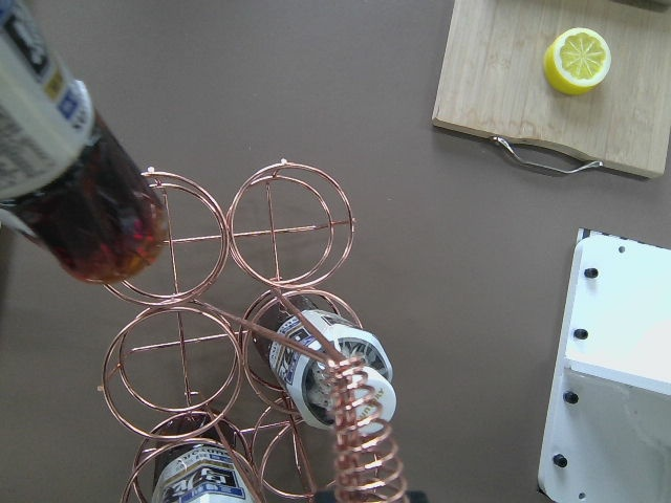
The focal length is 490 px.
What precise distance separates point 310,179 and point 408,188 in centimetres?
9.6

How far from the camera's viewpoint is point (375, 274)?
47.0 cm

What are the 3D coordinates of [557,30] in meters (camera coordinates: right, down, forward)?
(0.220, -0.223, 0.484)

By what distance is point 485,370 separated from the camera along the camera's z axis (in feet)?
1.54

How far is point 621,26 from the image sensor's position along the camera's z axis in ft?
1.61

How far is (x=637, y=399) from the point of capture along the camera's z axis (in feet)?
1.49

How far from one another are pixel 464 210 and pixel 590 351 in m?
0.18

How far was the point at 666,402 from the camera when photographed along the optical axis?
44.3cm

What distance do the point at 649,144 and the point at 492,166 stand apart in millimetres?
157

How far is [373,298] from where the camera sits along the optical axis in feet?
1.53

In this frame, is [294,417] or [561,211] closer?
[294,417]

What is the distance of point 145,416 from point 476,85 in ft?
1.45

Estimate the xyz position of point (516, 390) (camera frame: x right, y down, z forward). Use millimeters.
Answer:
(174, 131, 470)

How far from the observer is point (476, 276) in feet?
1.56

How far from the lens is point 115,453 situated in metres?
0.44

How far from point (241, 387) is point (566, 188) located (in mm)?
373

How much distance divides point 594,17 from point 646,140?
13.5 centimetres

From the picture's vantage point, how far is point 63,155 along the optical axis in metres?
0.18

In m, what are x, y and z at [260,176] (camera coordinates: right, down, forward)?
(-0.072, -0.075, 0.468)

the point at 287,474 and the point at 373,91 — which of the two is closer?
the point at 287,474
